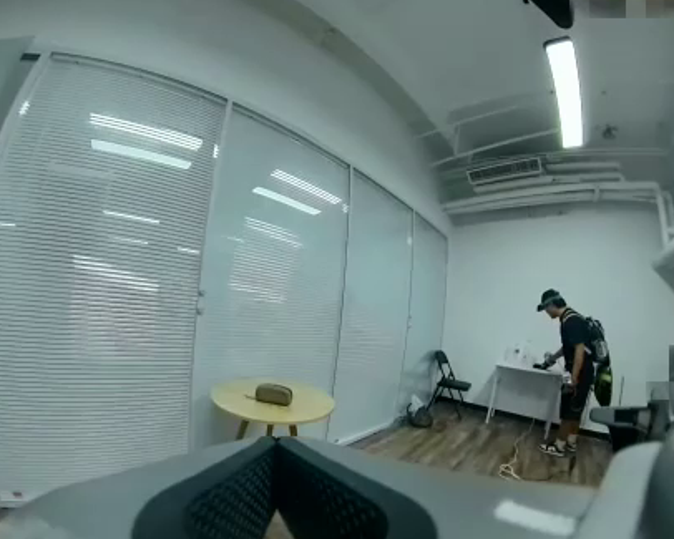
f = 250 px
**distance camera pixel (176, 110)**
~1.13 m

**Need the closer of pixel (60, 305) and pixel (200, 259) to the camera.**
pixel (60, 305)

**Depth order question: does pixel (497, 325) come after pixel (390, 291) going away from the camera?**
yep

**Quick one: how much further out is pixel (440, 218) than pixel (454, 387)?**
~0.63 m

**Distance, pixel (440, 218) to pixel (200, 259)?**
~3.25 m

